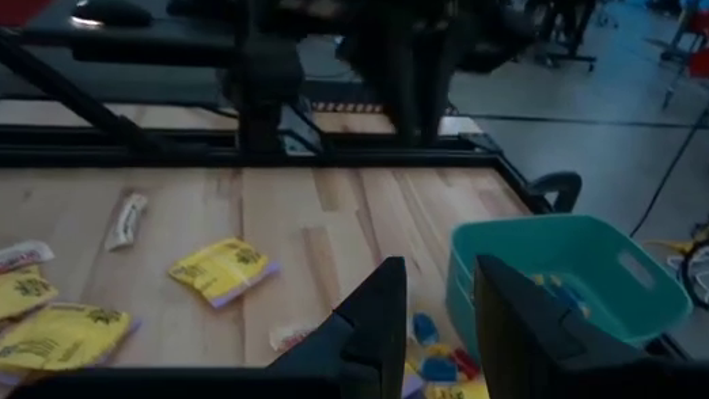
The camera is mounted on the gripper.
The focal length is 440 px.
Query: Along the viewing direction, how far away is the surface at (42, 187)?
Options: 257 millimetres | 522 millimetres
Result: 522 millimetres
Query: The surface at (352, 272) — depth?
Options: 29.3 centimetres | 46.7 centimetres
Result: 46.7 centimetres
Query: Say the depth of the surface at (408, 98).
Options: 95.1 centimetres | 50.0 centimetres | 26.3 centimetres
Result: 26.3 centimetres
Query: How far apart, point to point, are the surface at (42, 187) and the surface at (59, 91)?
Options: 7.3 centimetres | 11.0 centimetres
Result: 11.0 centimetres
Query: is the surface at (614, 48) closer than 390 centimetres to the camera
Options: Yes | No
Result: No
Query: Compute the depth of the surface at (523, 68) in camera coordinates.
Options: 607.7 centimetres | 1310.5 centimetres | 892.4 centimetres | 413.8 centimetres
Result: 413.8 centimetres
